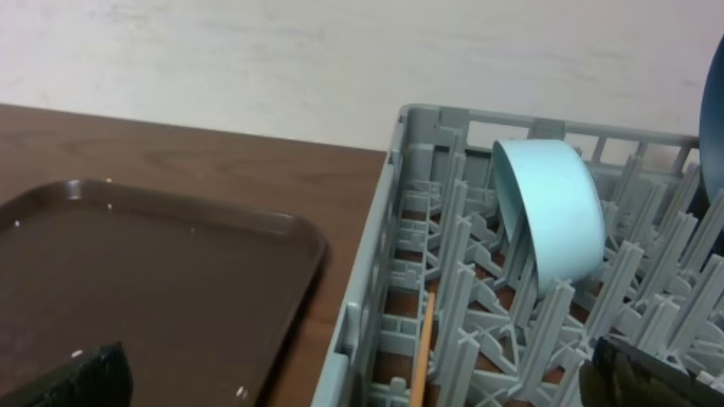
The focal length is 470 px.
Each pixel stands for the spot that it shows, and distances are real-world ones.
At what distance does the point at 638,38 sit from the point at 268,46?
0.43 m

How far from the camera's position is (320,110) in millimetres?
617

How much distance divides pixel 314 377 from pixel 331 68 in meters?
0.40

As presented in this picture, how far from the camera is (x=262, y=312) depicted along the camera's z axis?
13.85 inches

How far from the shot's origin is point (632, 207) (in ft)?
1.59

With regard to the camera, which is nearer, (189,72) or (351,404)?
(351,404)

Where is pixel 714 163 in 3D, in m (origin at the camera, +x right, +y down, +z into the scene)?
(0.306, -0.035, 0.410)

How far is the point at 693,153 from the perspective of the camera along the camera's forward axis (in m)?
0.49

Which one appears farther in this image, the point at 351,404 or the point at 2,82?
the point at 2,82

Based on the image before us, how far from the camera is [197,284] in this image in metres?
0.37

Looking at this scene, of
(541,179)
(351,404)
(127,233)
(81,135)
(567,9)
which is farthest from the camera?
(81,135)

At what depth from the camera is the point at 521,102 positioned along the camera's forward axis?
57.9cm

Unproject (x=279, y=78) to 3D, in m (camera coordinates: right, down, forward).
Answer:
(-0.107, -0.162, 0.605)

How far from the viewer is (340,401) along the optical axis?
0.18m

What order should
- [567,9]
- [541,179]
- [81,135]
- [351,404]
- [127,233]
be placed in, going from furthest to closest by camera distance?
[81,135] > [567,9] > [127,233] > [541,179] > [351,404]

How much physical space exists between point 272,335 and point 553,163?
0.23 meters

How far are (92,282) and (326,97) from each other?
0.36 m

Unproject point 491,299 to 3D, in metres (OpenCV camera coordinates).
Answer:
(0.100, 0.075, 0.363)

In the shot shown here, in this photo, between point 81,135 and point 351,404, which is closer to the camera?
point 351,404

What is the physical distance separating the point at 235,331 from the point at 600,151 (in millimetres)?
405

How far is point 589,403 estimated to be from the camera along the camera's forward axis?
0.09 m

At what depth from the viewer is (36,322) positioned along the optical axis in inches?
12.69

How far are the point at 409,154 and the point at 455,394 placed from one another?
30.0 cm
